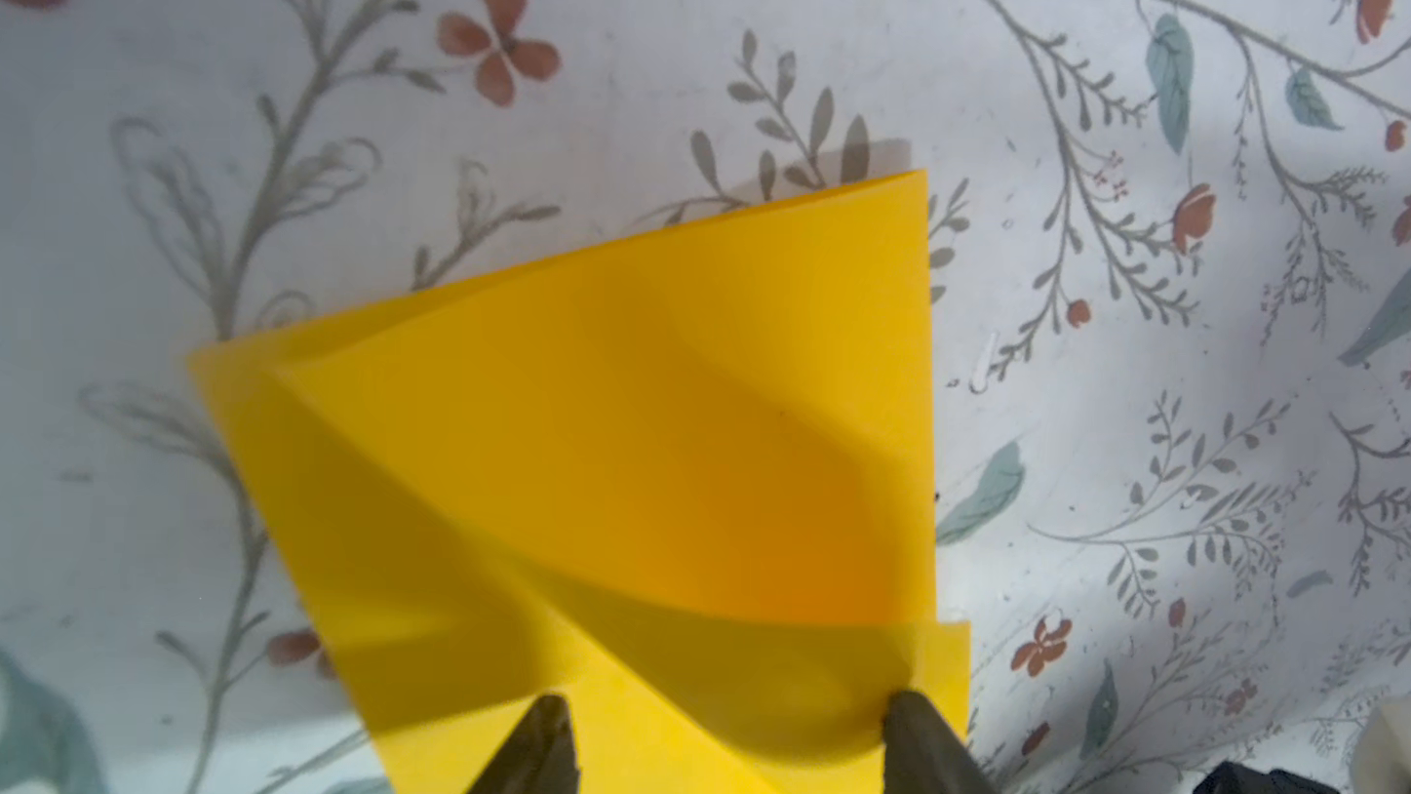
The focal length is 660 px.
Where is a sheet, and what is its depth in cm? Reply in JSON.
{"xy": [627, 437], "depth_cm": 9.2}
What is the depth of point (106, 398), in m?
0.072
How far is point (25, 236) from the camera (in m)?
0.065
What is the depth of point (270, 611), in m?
0.085
